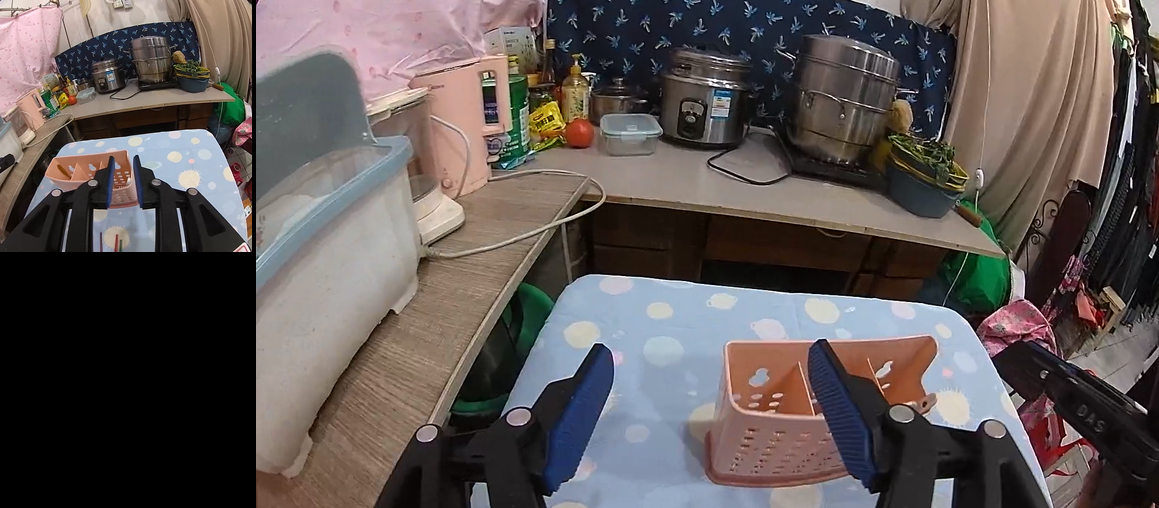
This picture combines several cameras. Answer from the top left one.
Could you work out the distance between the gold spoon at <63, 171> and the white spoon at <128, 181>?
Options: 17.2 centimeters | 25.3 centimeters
17.2 centimeters
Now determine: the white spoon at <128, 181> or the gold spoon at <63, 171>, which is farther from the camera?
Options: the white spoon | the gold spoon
the gold spoon
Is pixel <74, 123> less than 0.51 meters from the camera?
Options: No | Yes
No
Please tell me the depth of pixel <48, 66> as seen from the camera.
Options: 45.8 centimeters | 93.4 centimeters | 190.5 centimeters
93.4 centimeters
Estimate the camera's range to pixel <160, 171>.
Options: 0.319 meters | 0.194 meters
0.319 meters
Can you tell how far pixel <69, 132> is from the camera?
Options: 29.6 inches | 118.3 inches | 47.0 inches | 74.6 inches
29.6 inches
